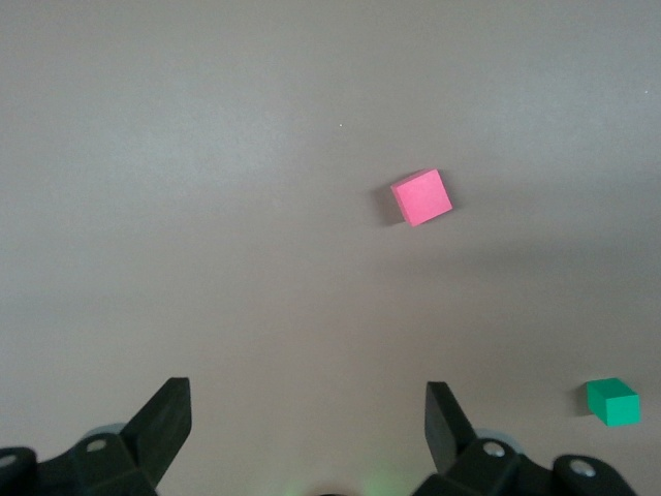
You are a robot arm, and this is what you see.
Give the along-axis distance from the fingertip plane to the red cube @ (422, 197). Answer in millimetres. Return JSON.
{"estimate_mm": 387}
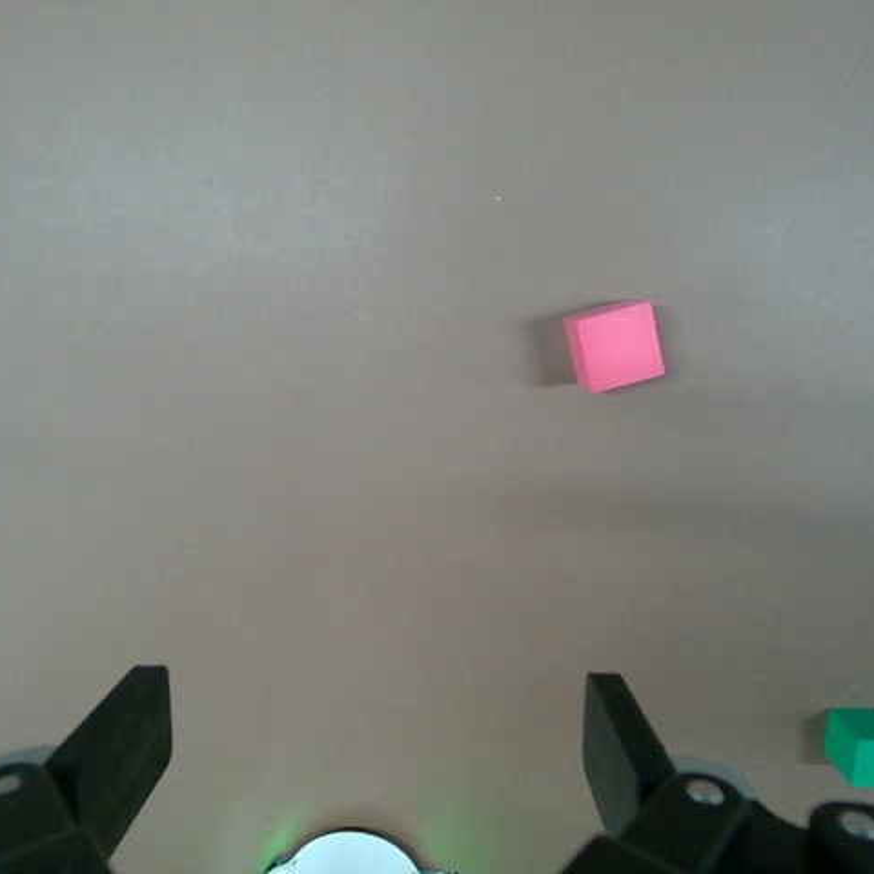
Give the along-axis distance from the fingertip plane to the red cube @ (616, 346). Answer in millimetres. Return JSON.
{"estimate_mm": 399}
